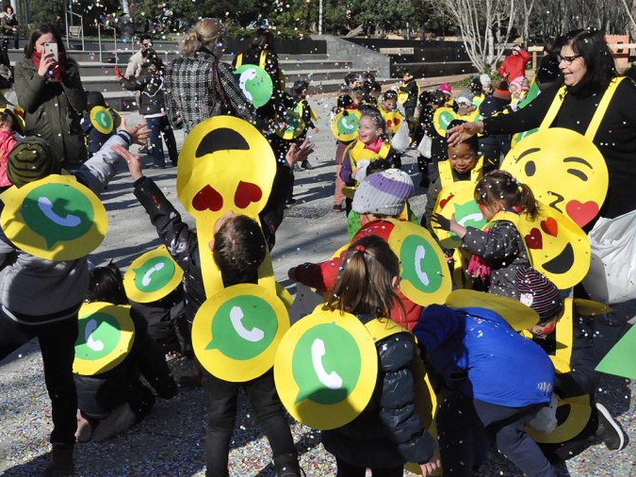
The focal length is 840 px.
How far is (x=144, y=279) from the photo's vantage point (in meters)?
4.86

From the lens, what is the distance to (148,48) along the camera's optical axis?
12780mm

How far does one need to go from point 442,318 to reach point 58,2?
54.0 meters

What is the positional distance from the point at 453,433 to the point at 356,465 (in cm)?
54

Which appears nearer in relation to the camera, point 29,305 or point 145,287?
point 29,305

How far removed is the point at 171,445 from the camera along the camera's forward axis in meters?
4.14

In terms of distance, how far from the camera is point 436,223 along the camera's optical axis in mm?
4557

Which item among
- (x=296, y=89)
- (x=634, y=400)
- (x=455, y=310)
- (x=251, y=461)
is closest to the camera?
(x=455, y=310)

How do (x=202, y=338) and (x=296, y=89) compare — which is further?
(x=296, y=89)

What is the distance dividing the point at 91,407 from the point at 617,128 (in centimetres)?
303

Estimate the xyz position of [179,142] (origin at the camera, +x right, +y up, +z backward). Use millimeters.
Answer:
(-2639, 1823, -16116)

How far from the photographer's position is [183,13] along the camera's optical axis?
38678mm

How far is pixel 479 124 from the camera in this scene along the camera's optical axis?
4727 millimetres

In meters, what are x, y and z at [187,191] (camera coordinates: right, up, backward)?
(-0.58, 0.21, -3.75)

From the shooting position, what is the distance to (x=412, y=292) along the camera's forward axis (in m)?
3.53

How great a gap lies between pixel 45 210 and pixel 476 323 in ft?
6.17

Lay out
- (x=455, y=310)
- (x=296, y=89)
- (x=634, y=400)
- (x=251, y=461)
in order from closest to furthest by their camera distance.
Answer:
(x=455, y=310) → (x=251, y=461) → (x=634, y=400) → (x=296, y=89)

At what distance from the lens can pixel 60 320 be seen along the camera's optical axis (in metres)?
3.74

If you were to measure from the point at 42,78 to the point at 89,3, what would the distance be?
26.3 metres

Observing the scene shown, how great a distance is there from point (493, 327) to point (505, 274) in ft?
2.46

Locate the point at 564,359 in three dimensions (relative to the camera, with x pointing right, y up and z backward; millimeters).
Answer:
(1159, -569, -3955)

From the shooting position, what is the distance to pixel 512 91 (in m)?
13.0

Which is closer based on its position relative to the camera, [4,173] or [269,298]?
[269,298]
